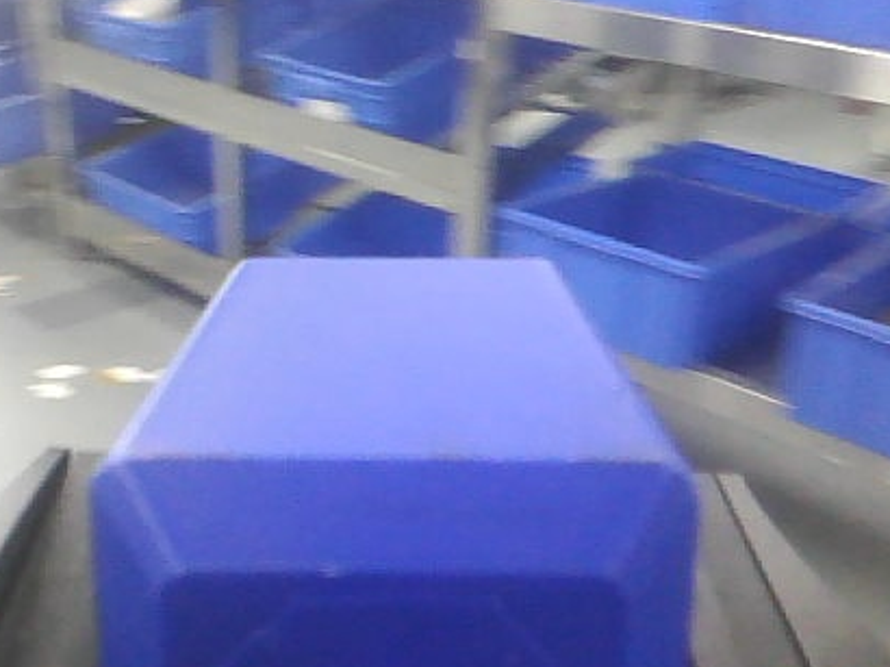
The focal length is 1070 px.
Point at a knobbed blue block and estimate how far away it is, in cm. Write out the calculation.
Location: (387, 568)
Endpoints: (96, 565), (693, 565)
Apparent size = 693 - 96 = 597 px
Actual size ≈ 4.3 cm
Depth = focal length · actual size / apparent size = 1070 · 4.3 / 597 = 7.7 cm
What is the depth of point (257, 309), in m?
0.109
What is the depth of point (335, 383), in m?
0.092
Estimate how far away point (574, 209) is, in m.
1.757
